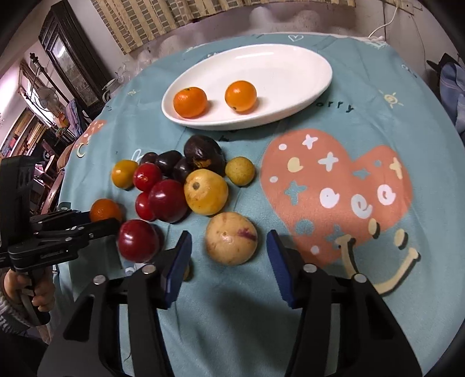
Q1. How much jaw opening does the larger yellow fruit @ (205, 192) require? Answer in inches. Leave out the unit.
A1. 1.5

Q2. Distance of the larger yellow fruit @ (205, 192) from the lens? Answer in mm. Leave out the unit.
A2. 135

